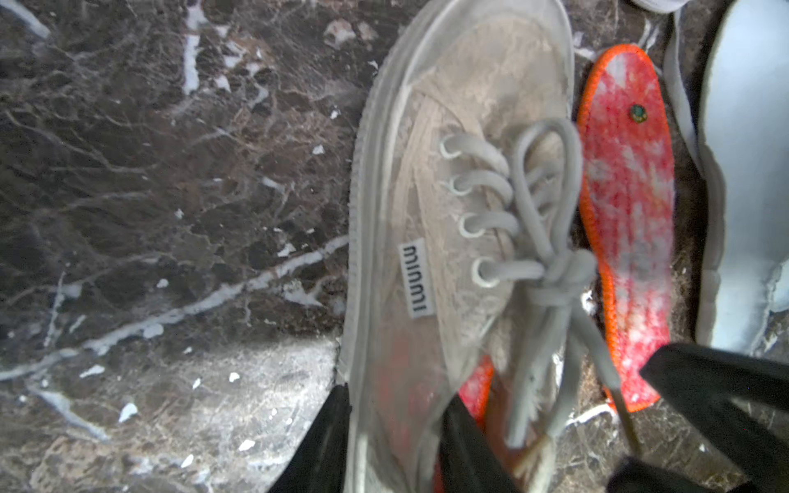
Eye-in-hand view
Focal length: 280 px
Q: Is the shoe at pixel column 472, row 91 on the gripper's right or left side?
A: right
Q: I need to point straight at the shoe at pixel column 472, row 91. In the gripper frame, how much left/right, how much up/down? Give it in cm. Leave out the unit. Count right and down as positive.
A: (3.5, -8.7)
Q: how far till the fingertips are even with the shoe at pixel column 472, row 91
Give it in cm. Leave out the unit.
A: 6.3
